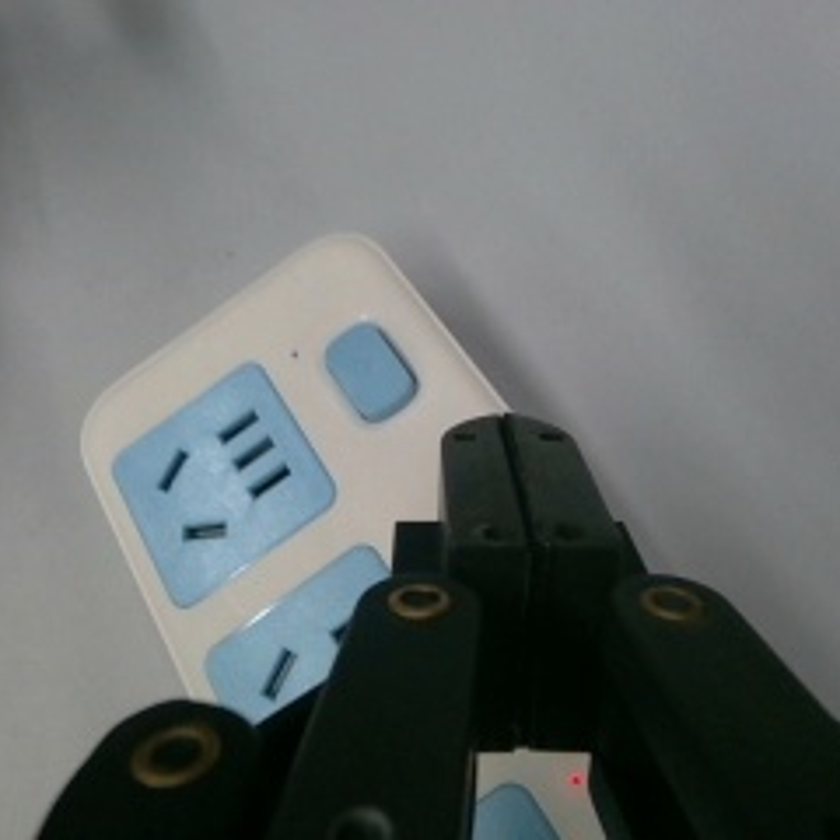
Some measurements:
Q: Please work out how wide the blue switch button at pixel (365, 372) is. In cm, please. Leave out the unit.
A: 1.2
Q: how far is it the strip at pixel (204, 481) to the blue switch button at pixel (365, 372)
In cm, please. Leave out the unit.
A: 3.5
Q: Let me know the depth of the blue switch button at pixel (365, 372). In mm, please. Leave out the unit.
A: 134
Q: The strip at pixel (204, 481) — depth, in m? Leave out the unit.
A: 0.136
